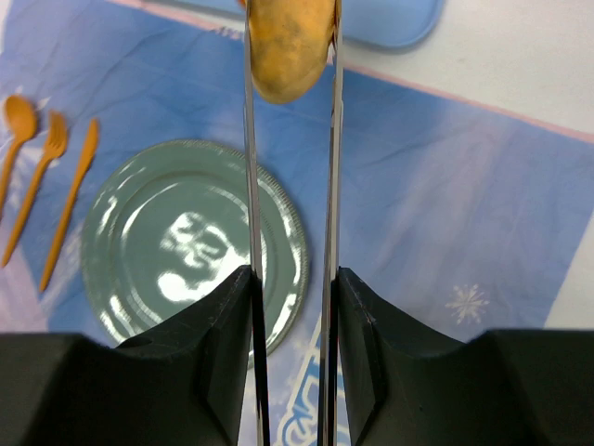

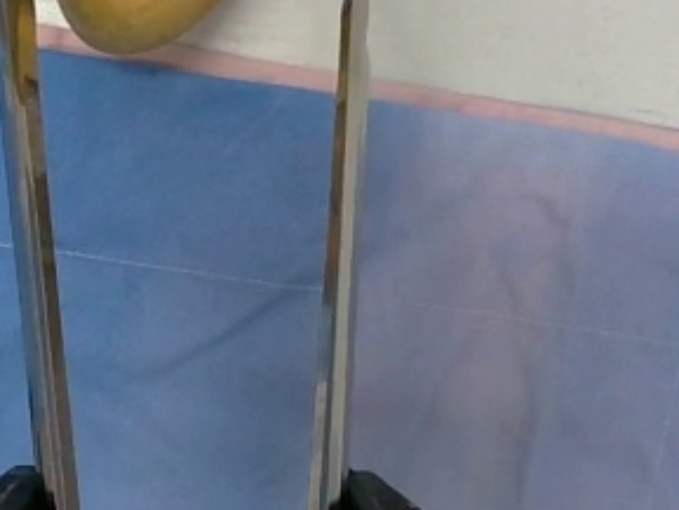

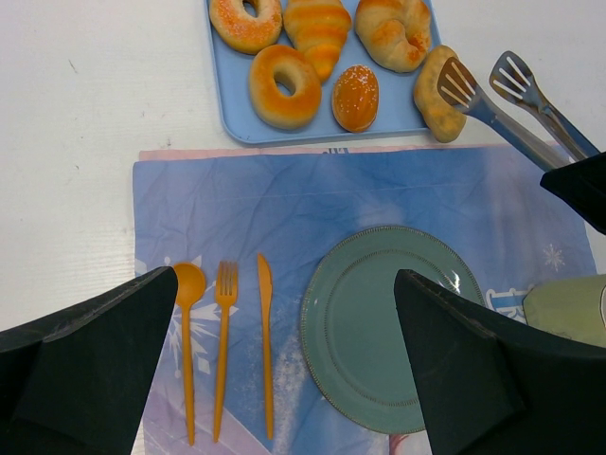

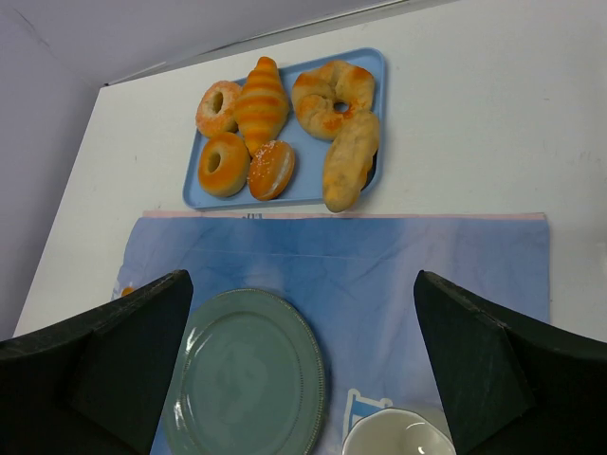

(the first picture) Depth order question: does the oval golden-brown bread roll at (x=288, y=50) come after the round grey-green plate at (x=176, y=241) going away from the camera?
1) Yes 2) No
2) No
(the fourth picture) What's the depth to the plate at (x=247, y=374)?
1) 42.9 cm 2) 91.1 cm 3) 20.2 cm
1) 42.9 cm
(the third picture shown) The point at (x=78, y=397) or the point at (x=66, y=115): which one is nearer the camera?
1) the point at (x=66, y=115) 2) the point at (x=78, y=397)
2) the point at (x=78, y=397)
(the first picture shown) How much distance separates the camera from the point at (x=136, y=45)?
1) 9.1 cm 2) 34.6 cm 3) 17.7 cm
2) 34.6 cm
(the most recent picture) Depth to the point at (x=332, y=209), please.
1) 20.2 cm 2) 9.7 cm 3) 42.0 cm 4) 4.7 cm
3) 42.0 cm
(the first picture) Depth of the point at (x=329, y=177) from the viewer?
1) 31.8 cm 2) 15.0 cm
1) 31.8 cm
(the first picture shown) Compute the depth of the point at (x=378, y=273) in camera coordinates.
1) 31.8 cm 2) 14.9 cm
1) 31.8 cm
